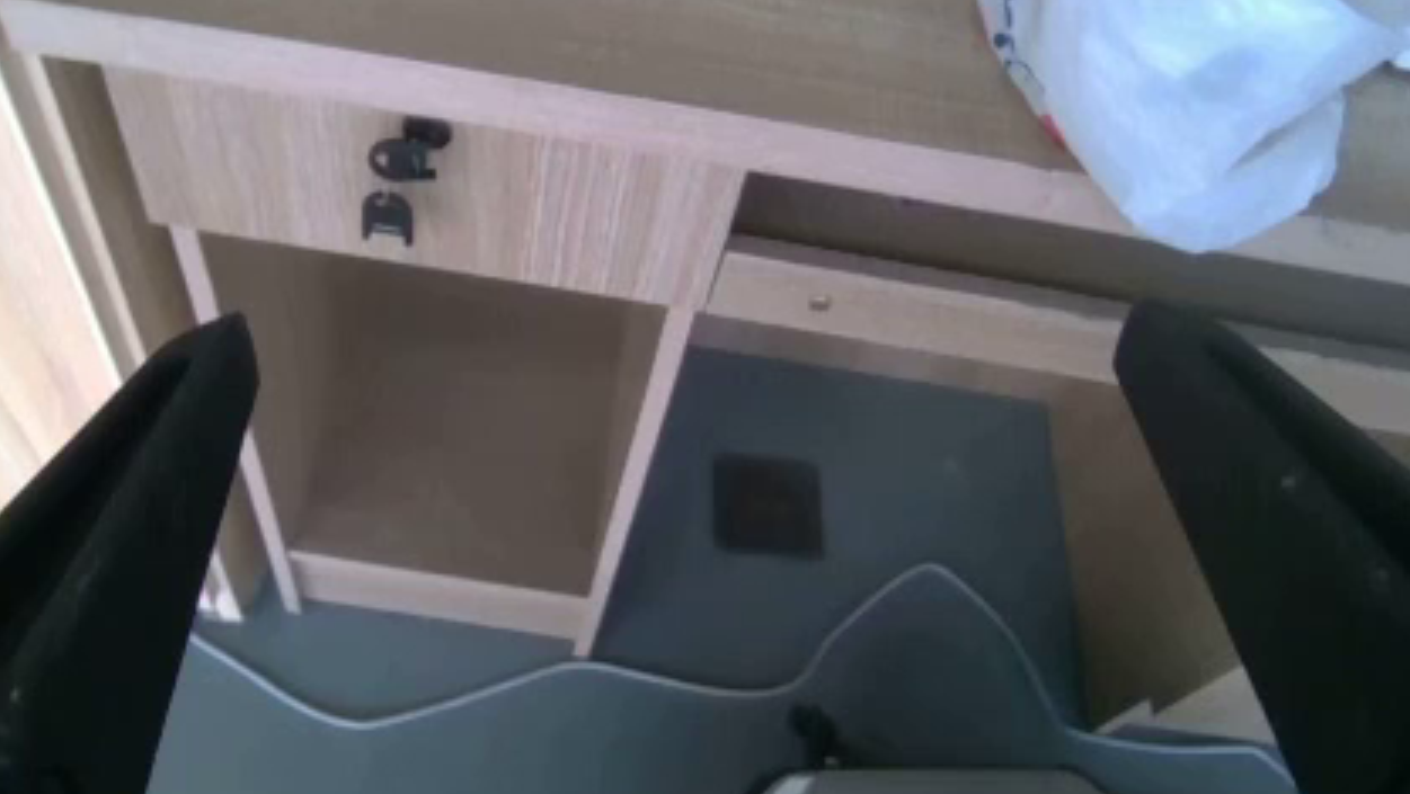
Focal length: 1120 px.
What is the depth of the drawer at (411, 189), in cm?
52.9
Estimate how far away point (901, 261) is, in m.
0.549
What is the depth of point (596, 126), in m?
0.460
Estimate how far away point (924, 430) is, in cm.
120.7
